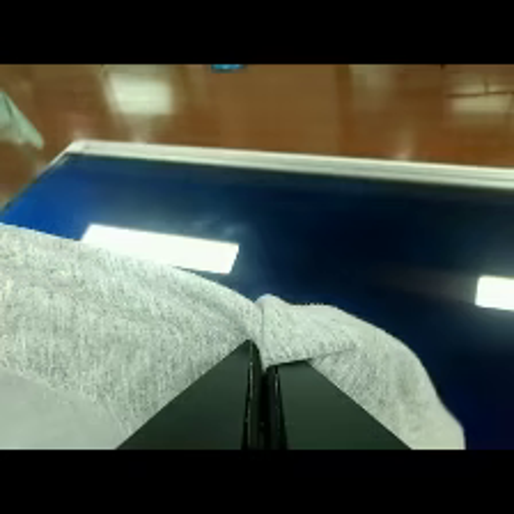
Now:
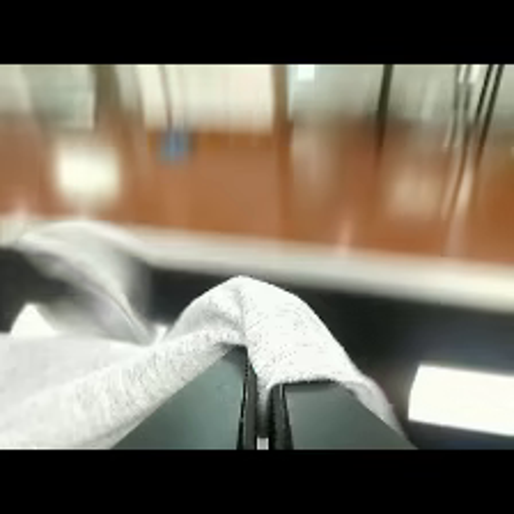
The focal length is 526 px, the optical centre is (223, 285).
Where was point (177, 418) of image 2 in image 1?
on the gripper
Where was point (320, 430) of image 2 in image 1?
on the gripper
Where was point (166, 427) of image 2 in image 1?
on the gripper
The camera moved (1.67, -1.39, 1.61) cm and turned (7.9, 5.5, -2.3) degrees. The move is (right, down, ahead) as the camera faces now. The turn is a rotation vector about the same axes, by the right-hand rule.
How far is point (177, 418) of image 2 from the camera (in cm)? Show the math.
Same point in image 1: it moves with the camera, so can't triangulate
Depth: about 11.5 cm
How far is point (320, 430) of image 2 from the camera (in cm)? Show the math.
Same point in image 1: it moves with the camera, so can't triangulate
Depth: about 11.4 cm
